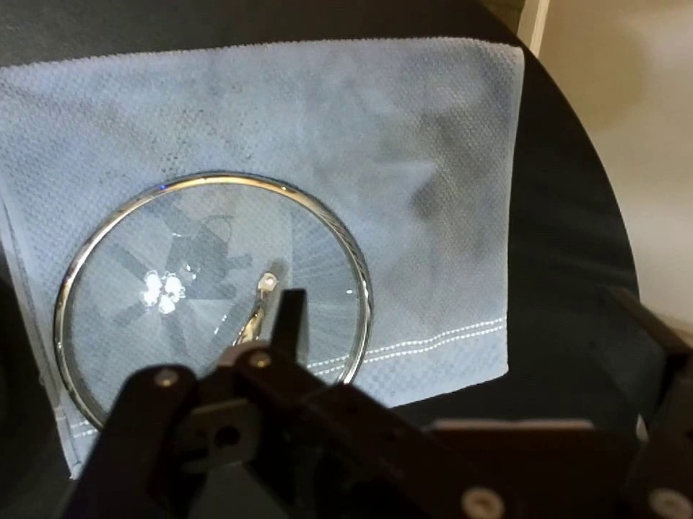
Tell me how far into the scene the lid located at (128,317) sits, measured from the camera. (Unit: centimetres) 42.4
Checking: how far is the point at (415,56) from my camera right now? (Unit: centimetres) 44.3
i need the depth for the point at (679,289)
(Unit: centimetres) 92.8
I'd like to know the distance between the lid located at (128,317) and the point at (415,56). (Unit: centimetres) 31.7
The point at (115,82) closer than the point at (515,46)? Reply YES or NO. YES
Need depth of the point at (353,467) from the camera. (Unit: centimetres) 8.2
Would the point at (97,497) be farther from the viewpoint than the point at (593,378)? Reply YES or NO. NO
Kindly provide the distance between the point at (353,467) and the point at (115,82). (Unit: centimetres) 37.2
